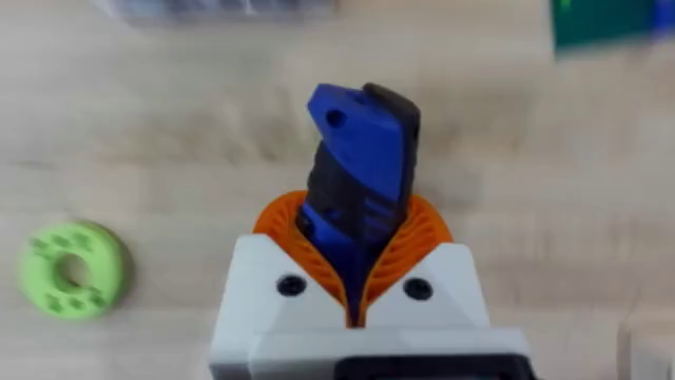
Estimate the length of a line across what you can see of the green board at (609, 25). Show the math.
True size: about 8.6 cm
Edges: (554, 25), (652, 25)
Size in pixels = 652 - 554 = 98 px
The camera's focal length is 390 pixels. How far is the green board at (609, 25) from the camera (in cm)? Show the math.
Distance from the camera = focal length * true size / size in pixels = 390 * 8.6 / 98 = 34.2 cm
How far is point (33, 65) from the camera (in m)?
0.345
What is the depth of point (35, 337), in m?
0.372
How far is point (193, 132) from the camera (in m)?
0.356
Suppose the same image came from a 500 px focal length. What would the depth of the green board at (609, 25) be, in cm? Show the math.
Distance from the camera = focal length * true size / size in pixels = 500 * 8.6 / 98 = 43.9 cm
